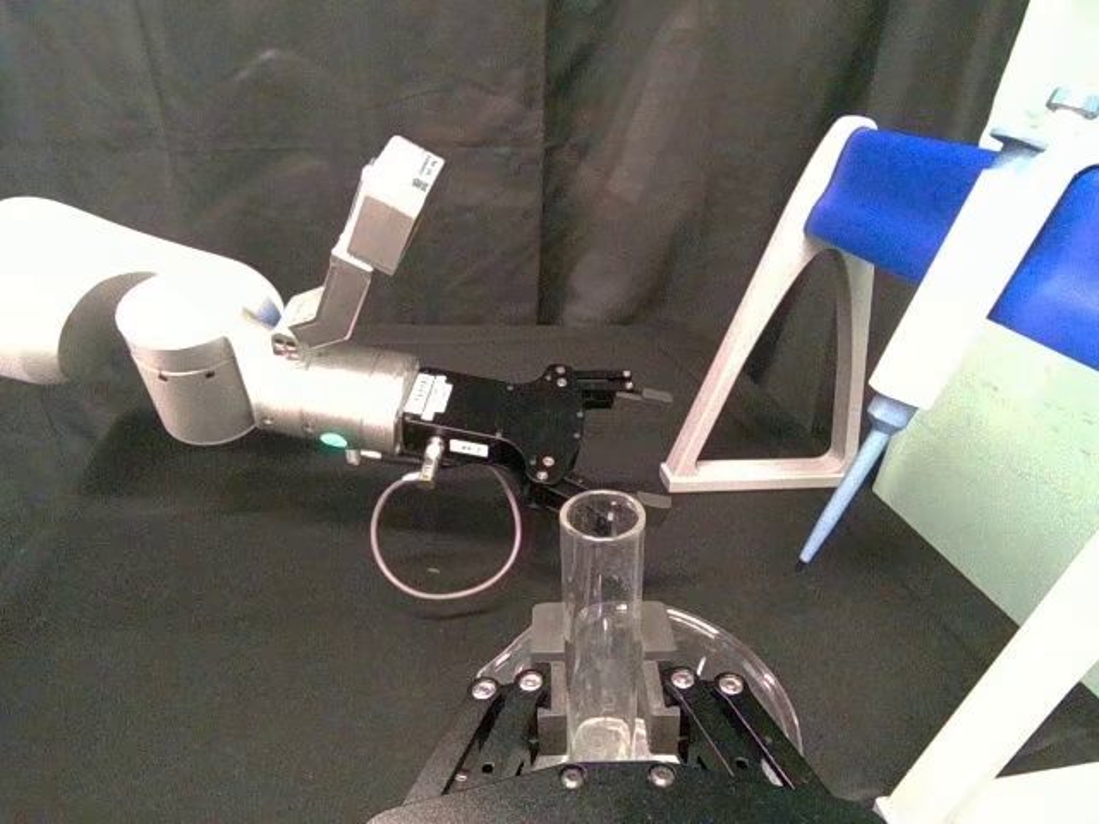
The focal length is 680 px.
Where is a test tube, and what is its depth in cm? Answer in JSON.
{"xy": [603, 593], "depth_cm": 13.5}
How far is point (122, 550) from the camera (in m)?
0.416
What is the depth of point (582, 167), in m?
0.740
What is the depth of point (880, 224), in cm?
37.7
